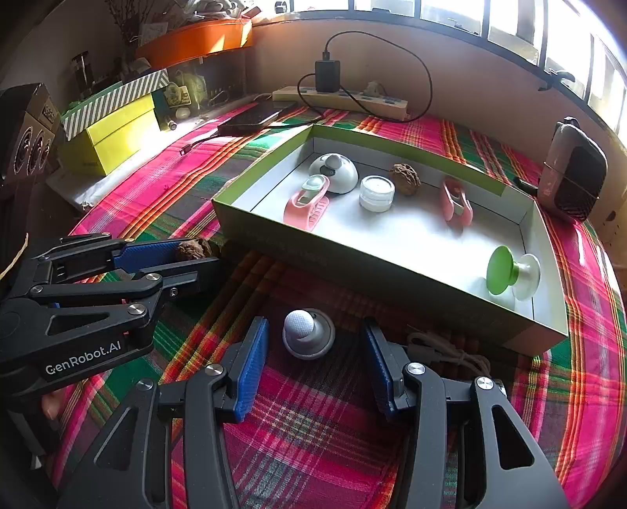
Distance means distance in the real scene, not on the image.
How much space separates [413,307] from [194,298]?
131mm

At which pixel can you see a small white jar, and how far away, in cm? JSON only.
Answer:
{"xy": [376, 193], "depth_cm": 16.9}

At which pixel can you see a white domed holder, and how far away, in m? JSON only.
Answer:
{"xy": [334, 172], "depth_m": 0.186}

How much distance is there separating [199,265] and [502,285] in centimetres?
18.2

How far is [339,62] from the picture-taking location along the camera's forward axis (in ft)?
1.097

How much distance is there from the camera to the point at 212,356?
0.116 meters

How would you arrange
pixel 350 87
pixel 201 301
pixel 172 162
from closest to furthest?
1. pixel 201 301
2. pixel 172 162
3. pixel 350 87

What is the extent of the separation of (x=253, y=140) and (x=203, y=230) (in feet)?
0.537

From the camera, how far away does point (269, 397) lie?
4.10 inches

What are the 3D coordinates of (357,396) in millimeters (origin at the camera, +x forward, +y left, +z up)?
(104, -22, -65)

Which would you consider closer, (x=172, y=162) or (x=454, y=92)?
(x=172, y=162)

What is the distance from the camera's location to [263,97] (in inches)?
16.87

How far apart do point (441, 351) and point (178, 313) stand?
0.153 metres

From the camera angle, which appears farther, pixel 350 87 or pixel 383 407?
pixel 350 87

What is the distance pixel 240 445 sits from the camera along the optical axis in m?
0.088

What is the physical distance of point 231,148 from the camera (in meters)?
0.265

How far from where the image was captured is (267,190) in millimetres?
192

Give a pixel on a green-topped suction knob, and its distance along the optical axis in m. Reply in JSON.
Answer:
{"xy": [510, 274], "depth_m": 0.111}

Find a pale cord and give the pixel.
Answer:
[451,352]

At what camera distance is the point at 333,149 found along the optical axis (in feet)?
0.752

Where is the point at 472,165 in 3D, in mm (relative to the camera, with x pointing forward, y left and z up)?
(249, -213, 130)
